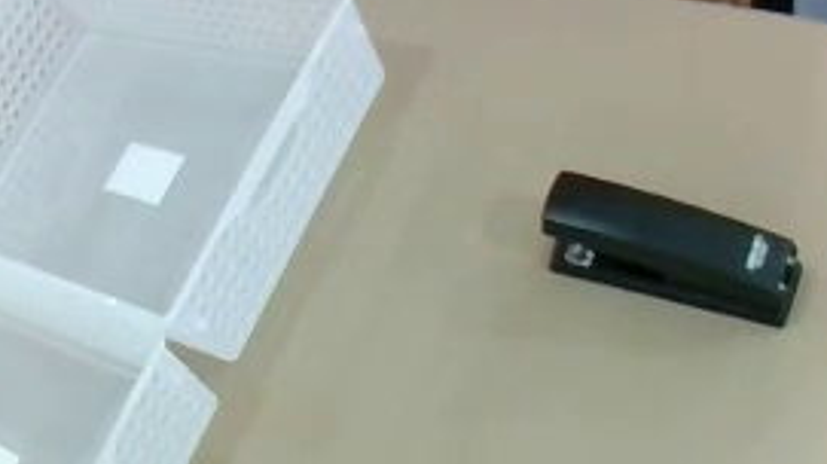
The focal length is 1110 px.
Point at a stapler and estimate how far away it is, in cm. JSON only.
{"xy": [669, 242], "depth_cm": 46.8}
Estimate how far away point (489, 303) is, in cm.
54.5
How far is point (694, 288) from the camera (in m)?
0.484
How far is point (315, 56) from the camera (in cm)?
55.5
